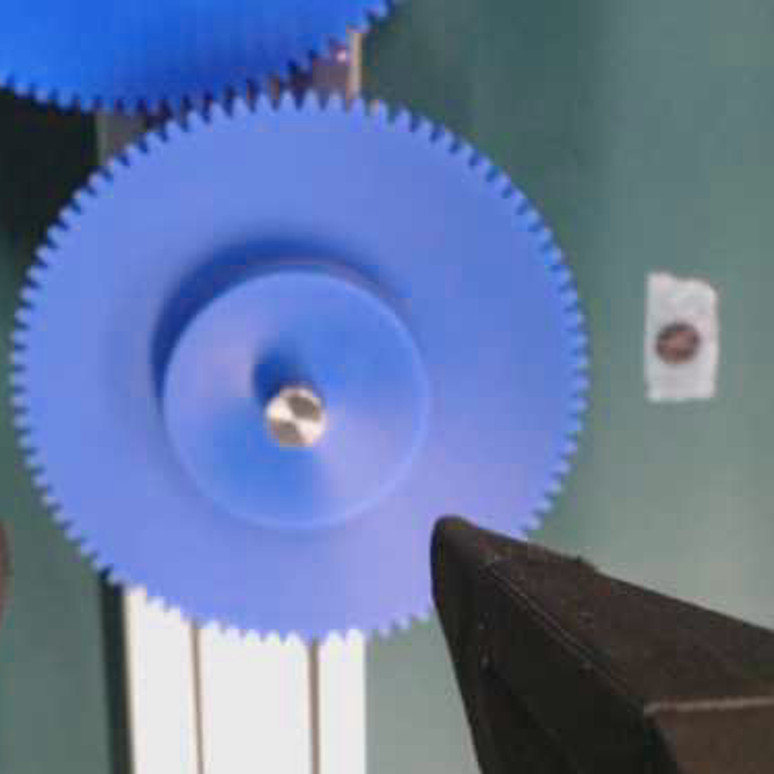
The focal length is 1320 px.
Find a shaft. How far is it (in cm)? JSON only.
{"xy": [294, 419], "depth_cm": 26.7}
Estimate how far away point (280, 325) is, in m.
0.272
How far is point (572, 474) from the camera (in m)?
0.348
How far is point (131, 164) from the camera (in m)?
0.273
